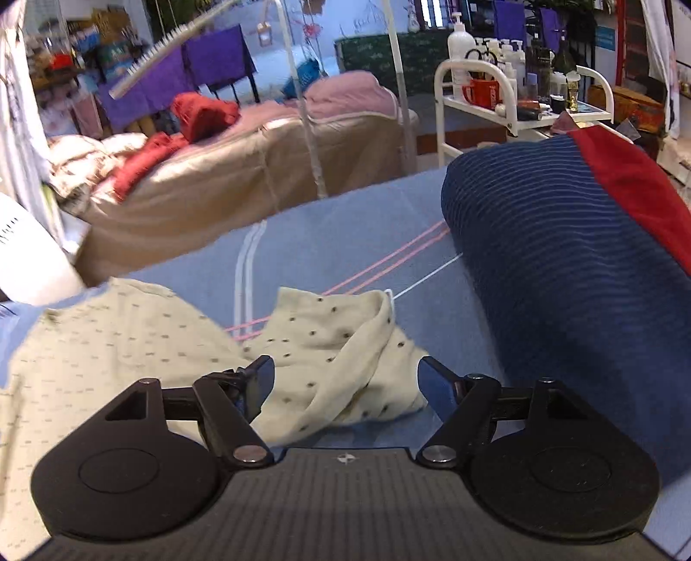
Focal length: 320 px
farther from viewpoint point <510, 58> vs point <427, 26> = Point <427, 26>.
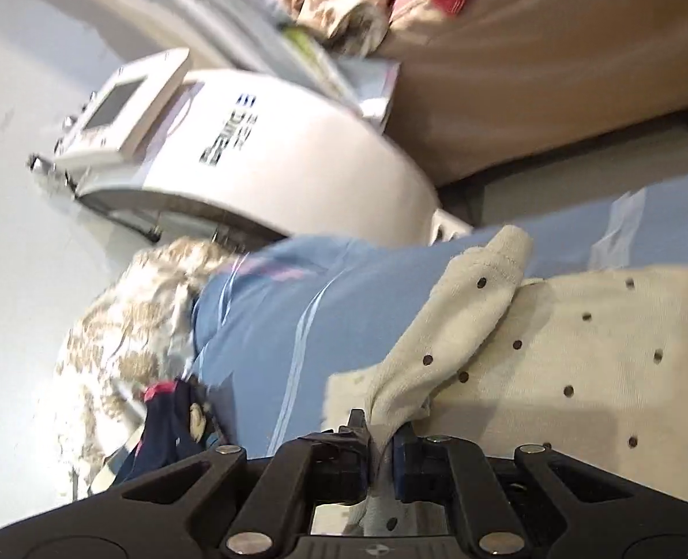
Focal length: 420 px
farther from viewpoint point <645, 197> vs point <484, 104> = Point <484, 104>.
